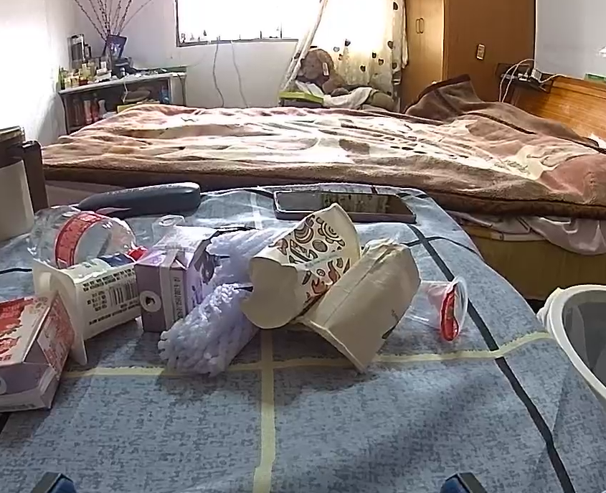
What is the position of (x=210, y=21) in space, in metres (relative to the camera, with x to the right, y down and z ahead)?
(-0.556, -1.539, 2.658)

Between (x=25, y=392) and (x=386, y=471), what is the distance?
18.9 centimetres

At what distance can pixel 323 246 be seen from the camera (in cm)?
27.4

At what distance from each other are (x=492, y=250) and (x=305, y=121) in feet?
3.502

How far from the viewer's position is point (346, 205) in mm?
511

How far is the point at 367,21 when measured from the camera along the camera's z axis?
2652 mm

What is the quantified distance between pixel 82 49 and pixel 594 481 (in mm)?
3104

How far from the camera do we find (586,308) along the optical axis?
36.9 centimetres

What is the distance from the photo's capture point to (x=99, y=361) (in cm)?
24.5

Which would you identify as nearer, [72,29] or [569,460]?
[569,460]

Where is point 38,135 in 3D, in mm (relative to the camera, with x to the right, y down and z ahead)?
(-1410, -697, 2090)

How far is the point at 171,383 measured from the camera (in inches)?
9.11

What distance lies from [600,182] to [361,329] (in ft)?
3.503

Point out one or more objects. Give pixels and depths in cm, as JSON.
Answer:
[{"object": "white labelled plastic cup", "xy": [97, 299], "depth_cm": 24.9}, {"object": "crumpled patterned paper cup", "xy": [307, 266], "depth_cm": 25.9}, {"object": "red lid", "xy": [450, 303], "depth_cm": 27.0}, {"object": "purple carton", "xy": [171, 284], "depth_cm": 26.2}, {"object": "beige paper bag", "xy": [367, 307], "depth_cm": 25.3}, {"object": "table", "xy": [190, 466], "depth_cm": 17.8}]

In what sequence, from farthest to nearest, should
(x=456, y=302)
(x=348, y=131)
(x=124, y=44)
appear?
1. (x=124, y=44)
2. (x=348, y=131)
3. (x=456, y=302)

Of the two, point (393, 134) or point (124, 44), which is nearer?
point (393, 134)

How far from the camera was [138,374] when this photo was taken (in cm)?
23.7

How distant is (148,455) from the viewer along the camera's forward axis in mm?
181
